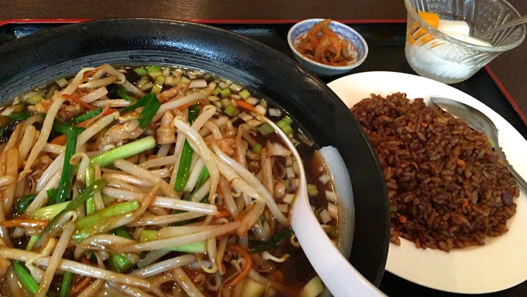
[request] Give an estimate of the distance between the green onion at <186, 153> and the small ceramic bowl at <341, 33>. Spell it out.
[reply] twenty-eight centimetres
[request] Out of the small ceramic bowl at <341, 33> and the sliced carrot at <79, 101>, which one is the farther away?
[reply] the small ceramic bowl
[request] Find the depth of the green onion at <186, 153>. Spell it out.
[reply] thirty centimetres
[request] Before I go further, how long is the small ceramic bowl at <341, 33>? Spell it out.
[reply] eight centimetres
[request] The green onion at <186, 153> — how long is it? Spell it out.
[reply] five centimetres
